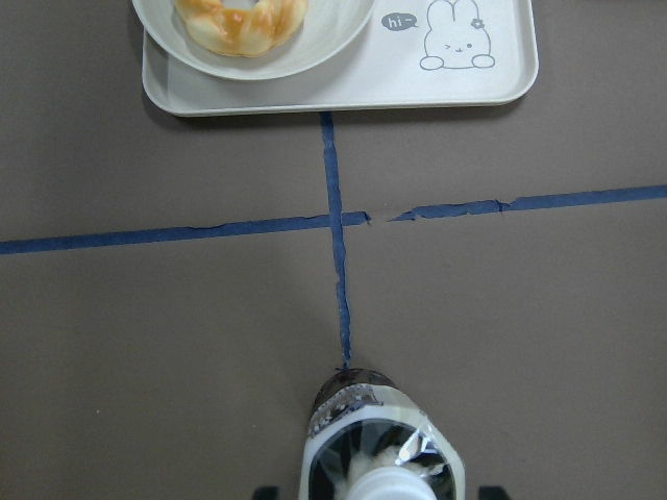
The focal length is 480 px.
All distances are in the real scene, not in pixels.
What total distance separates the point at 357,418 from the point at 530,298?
225mm

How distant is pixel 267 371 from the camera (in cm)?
35.2

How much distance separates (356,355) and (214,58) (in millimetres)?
254

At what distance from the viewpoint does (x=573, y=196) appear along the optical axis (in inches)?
14.60

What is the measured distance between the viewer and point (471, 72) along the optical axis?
38.6cm

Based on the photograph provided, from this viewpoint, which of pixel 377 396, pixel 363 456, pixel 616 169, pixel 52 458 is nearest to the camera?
pixel 363 456

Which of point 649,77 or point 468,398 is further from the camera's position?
point 649,77

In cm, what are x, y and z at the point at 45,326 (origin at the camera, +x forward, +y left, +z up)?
(35.7, 21.5, -5.8)

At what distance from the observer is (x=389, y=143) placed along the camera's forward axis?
14.89 inches

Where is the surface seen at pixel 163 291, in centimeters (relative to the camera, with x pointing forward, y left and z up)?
(36.1, 12.9, -3.2)

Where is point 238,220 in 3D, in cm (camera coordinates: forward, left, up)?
(36.9, 7.4, 2.2)

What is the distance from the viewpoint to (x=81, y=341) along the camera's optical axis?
35.6cm

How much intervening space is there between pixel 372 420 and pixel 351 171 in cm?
23.1

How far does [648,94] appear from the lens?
1.260 feet

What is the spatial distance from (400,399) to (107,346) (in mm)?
246

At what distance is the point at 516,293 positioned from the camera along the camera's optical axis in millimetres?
359

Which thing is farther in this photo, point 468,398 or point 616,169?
point 616,169

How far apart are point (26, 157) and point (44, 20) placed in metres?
0.12

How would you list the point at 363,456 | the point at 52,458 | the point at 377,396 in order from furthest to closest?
the point at 52,458 → the point at 377,396 → the point at 363,456

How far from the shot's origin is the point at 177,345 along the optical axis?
355 millimetres

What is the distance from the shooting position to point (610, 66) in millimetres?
388

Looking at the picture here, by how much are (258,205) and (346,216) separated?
6.8 cm
